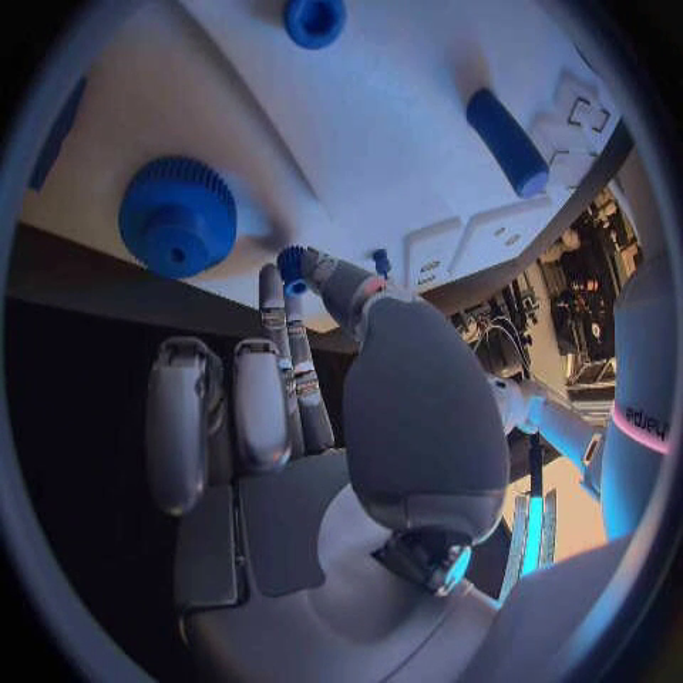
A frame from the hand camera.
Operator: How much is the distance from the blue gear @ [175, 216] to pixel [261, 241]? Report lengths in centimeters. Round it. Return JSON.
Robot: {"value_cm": 6}
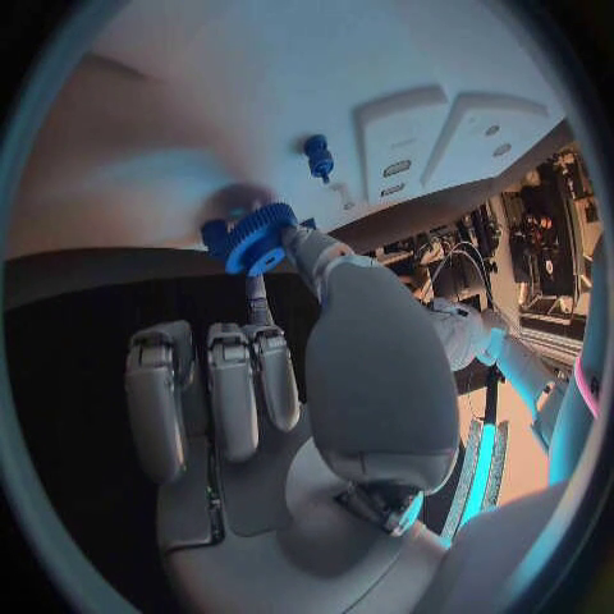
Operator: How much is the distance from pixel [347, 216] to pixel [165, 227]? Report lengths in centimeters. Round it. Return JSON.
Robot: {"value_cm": 20}
